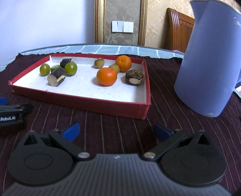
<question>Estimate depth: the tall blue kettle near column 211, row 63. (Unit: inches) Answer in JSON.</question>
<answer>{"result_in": 5.3}</answer>
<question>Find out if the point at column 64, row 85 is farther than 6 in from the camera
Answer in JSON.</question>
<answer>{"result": true}</answer>
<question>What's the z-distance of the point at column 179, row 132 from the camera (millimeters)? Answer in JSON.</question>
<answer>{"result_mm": 79}</answer>
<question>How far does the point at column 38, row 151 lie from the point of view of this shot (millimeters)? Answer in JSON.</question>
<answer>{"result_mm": 50}</answer>
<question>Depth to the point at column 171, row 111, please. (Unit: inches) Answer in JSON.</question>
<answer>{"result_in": 7.1}</answer>
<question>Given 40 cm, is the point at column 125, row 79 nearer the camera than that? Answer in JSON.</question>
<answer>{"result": true}</answer>
